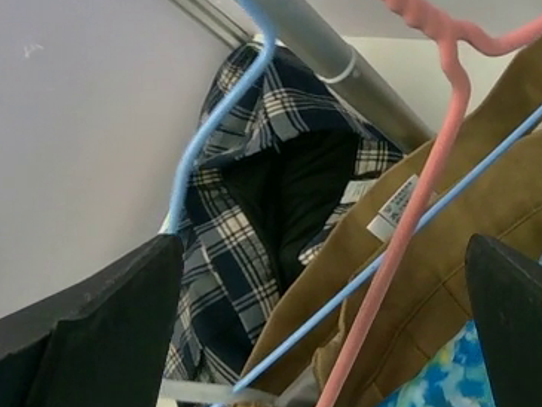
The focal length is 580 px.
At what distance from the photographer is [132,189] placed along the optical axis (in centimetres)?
92.1

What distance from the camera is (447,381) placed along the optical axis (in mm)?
213

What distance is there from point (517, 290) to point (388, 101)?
7.79 inches

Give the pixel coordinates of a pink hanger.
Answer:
[406,239]

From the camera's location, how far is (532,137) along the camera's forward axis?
280mm

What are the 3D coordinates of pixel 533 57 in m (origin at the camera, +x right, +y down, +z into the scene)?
(0.131, -0.073, 0.275)

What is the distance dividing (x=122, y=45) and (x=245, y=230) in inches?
18.39

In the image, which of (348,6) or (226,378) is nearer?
(226,378)

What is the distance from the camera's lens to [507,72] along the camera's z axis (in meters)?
0.284

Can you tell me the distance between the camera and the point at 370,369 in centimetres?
29.7

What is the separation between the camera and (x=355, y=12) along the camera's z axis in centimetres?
72.1

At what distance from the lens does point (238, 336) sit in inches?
21.05

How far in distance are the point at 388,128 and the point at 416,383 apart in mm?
140

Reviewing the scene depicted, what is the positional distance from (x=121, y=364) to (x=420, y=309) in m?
0.246

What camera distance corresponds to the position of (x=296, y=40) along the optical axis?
246mm

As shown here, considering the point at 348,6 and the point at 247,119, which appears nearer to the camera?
the point at 247,119

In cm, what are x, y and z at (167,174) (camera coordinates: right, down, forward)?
(-16.5, -4.7, 95.6)

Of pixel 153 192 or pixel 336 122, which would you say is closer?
pixel 336 122
